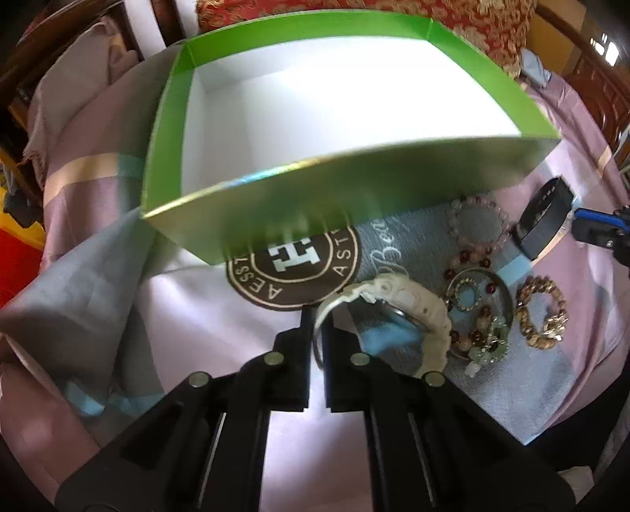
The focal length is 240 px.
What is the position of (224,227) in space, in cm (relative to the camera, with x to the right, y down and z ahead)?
(-4.1, -1.1, 10.4)

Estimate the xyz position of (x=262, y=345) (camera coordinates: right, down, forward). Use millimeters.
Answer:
(-28, 50, 120)

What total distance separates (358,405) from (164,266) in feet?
0.443

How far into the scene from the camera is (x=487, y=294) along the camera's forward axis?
0.130 metres

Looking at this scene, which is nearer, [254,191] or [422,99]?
[254,191]

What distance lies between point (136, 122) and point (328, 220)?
14.8 cm

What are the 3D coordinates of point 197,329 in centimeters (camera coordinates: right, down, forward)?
(-6.6, 4.5, 12.1)

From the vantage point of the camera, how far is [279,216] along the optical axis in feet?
0.363

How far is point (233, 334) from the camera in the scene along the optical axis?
0.120m

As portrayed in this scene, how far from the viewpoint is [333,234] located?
0.146m

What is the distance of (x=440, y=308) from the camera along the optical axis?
0.337ft

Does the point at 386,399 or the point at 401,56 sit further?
the point at 401,56

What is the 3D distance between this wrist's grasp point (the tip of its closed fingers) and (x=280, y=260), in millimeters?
37

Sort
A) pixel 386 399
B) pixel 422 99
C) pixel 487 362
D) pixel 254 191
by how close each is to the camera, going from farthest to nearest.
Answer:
pixel 422 99 > pixel 487 362 > pixel 254 191 > pixel 386 399

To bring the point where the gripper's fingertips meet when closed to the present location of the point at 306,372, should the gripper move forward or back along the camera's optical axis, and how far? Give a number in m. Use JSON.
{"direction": "back", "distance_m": 0.052}

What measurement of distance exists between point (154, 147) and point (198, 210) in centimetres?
4.7

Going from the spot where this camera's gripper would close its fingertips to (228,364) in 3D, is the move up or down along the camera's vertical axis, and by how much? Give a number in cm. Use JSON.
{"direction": "down", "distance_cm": 2.7}

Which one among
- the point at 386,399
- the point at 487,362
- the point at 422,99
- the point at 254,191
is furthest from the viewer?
the point at 422,99

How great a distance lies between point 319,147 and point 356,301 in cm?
11.4

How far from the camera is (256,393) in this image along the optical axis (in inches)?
2.48

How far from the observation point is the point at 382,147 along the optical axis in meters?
0.082

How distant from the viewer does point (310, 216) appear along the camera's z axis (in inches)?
4.66

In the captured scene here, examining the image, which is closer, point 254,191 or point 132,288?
point 254,191

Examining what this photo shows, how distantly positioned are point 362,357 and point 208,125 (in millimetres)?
215

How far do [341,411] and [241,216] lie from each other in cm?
8.6

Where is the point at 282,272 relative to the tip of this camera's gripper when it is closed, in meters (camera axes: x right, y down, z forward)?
(-0.018, -0.023, 0.005)

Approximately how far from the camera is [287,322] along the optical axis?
0.126 metres
